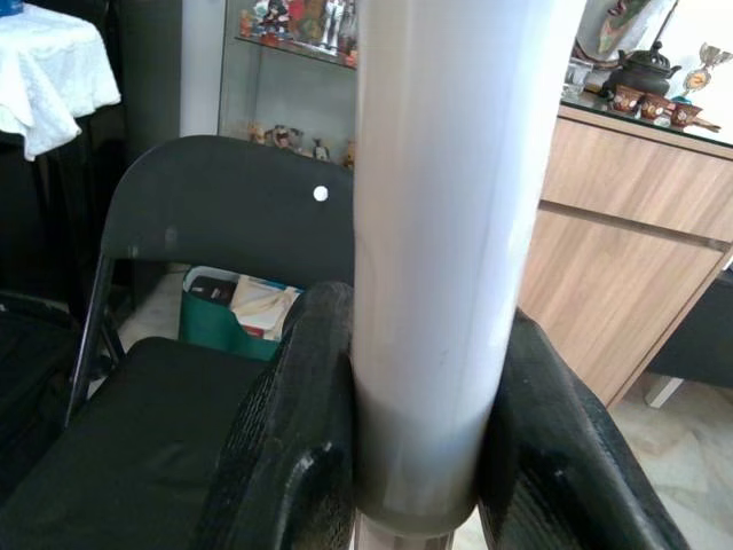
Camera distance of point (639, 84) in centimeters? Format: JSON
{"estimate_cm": 86.9}
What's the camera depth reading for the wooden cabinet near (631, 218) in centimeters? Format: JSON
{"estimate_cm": 89.2}
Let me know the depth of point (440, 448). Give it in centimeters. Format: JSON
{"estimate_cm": 6.4}
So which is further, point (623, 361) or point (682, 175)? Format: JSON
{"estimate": "point (623, 361)"}
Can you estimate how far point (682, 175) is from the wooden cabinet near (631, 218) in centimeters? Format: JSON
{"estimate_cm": 11.1}
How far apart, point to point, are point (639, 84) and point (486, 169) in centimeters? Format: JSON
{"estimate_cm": 102.2}
